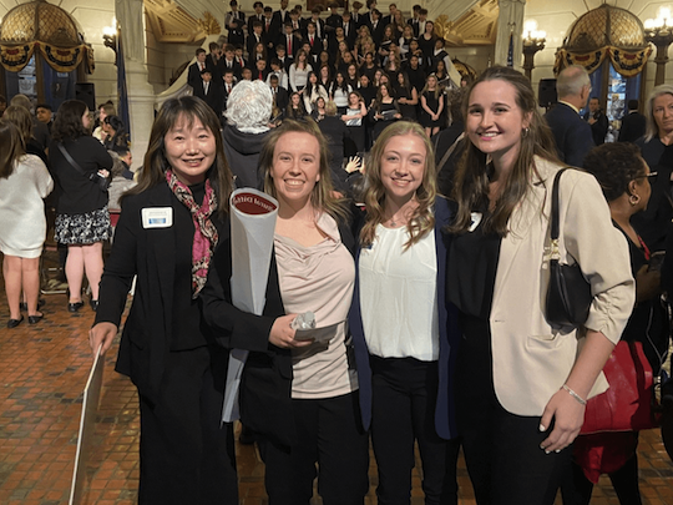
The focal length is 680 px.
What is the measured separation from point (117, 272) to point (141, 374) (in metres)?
0.35

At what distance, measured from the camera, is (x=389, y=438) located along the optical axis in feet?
7.28

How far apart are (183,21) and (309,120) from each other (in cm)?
1759

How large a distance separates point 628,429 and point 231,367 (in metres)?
1.33

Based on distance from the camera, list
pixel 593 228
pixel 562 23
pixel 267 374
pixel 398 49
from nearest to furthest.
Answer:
pixel 593 228 → pixel 267 374 → pixel 398 49 → pixel 562 23

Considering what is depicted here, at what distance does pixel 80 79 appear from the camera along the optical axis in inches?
677

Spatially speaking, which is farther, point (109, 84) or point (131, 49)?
point (109, 84)

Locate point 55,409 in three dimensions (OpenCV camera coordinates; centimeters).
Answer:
(-169, 94, 409)

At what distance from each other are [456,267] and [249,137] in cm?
182

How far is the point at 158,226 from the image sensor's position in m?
2.23

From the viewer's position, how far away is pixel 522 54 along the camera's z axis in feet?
52.2

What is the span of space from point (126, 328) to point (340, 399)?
77cm

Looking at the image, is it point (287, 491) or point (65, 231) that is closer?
point (287, 491)

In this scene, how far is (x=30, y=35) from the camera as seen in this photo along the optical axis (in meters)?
15.7

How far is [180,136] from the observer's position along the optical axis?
2.22 metres

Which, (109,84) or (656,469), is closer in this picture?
(656,469)

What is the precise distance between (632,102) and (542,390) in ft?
30.9

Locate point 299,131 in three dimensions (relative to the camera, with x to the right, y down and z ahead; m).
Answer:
(-0.12, -0.39, 2.21)

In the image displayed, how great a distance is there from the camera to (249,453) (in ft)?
11.8

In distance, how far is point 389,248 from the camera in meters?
2.20

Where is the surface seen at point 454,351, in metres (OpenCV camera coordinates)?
(0.37, 0.31, 2.11)

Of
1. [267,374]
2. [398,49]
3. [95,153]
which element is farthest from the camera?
[398,49]

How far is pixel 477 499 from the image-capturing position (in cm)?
208
